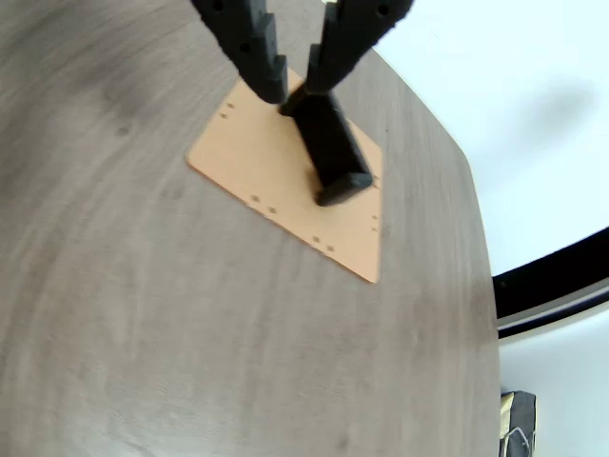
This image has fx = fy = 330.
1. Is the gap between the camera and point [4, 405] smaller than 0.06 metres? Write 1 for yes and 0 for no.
0
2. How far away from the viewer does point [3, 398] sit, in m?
~0.128 metres
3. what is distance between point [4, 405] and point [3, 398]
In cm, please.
~0.3 centimetres
